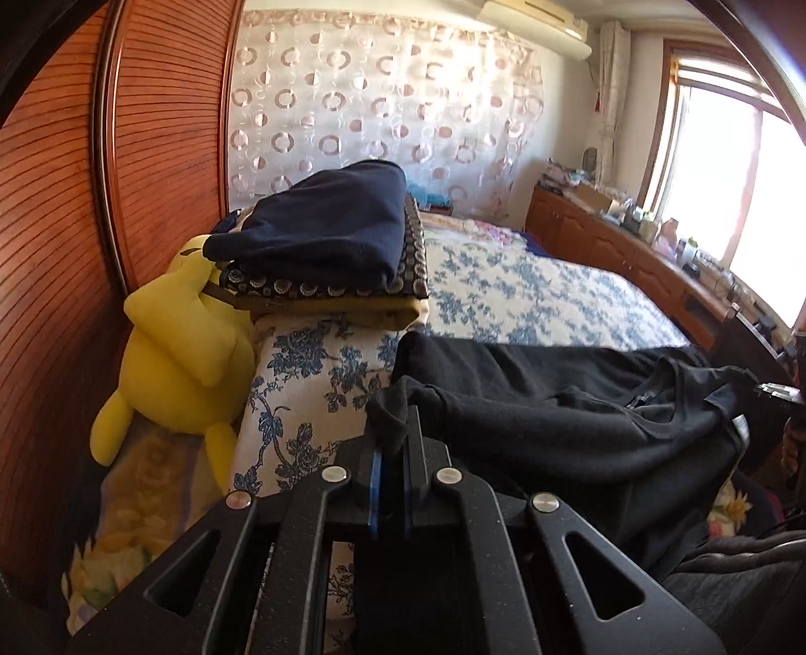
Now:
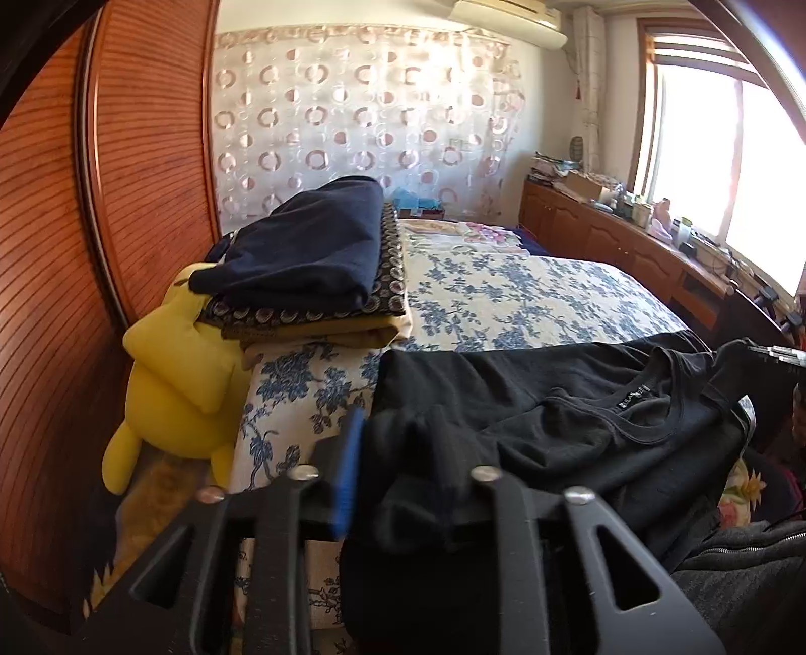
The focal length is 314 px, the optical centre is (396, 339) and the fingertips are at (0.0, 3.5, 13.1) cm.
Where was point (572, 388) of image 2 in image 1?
[583, 386]
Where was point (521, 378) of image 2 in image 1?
[535, 372]
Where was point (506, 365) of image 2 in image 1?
[521, 358]
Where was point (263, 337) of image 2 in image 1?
[278, 309]
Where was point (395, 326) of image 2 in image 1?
[416, 309]
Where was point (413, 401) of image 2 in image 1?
[439, 382]
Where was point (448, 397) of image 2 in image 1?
[471, 382]
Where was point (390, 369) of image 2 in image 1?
[415, 348]
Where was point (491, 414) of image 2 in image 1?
[510, 402]
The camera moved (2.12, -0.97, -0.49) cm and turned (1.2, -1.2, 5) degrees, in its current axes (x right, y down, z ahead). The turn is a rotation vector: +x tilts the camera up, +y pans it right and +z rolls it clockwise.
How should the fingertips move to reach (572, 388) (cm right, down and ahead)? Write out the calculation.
Match in image 1: (583, 386)
Lens distortion: too large to triangulate
Estimated depth ≈ 24.3 cm
Right of the camera ≈ 15.6 cm
Down from the camera ≈ 4.4 cm
Offset = (right, down, depth) − fingertips = (15.6, 4.4, 24.3) − (0.0, 3.5, 13.1) = (15.6, 0.9, 11.2) cm
Would the fingertips close on that exact spot? no
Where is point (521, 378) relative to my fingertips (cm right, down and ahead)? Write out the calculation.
Match in image 1: (535, 372)
Lens distortion: too large to triangulate
Estimated depth ≈ 24.5 cm
Right of the camera ≈ 10.4 cm
Down from the camera ≈ 3.3 cm
Offset = (right, down, depth) − fingertips = (10.4, 3.3, 24.5) − (0.0, 3.5, 13.1) = (10.4, -0.2, 11.4) cm
Would the fingertips close on that exact spot? no
